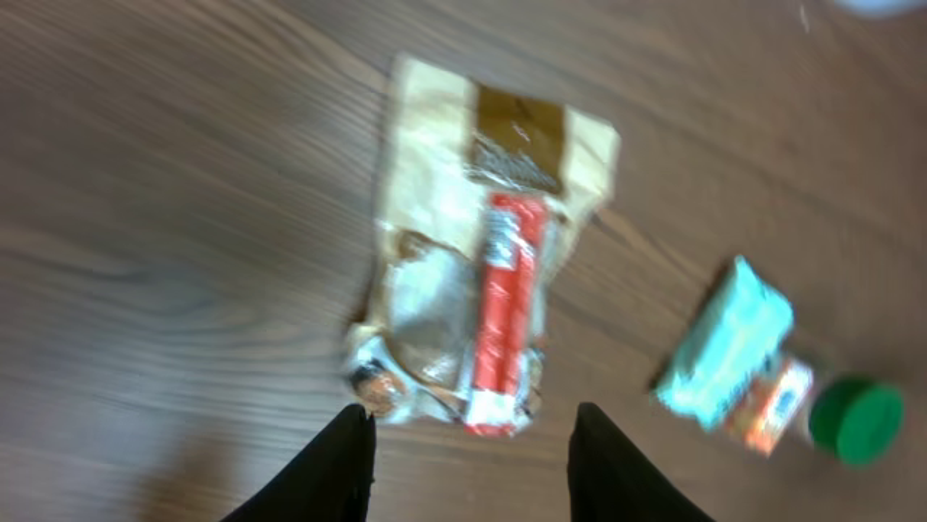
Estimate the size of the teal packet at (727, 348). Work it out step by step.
Actual size ≈ 12.6 cm
Opposite edges: (685, 416), (767, 286)
Apparent size = √((767 - 685)² + (416 - 286)²) = 154 px
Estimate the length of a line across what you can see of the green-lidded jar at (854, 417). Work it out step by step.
Actual size ≈ 6.3 cm
Opposite edges: (833, 453), (877, 381)
Apparent size = √((877 - 833)² + (453 - 381)²) = 84 px
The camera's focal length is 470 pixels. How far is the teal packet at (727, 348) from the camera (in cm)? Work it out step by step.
Depth = focal length × actual size / apparent size = 470 × 12.6 / 154 = 38.5 cm
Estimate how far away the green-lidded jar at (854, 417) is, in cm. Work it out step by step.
Depth = focal length × actual size / apparent size = 470 × 6.3 / 84 = 35.2 cm
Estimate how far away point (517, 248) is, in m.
0.275
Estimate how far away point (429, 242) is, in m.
0.290
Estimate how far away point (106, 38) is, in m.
0.229
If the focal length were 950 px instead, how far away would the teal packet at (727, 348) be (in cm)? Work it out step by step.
Depth = focal length × actual size / apparent size = 950 × 12.6 / 154 = 77.7 cm
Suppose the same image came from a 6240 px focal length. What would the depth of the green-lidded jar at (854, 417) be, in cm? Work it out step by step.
Depth = focal length × actual size / apparent size = 6240 × 6.3 / 84 = 468.0 cm
